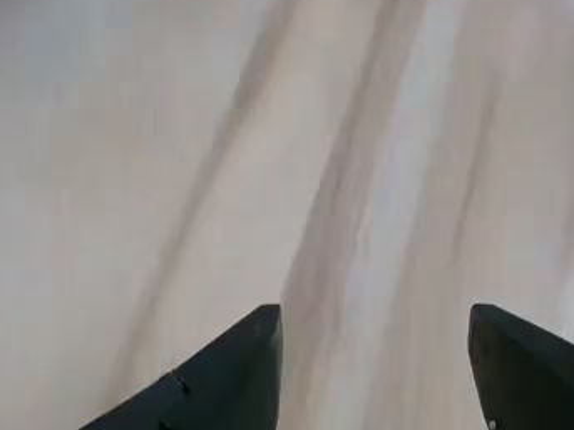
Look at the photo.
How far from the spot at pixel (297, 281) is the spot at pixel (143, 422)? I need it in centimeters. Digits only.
16.2
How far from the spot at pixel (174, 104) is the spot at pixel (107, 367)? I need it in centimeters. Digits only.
10.7
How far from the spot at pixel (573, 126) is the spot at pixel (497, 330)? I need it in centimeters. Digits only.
27.4
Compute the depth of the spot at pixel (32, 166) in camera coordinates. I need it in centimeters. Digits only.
20.2
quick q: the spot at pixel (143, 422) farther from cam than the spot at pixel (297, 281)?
No.
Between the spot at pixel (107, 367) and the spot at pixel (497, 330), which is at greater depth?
spot at pixel (107, 367)
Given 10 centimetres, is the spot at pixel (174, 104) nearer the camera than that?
No.
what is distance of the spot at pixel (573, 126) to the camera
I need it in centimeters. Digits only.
31.5
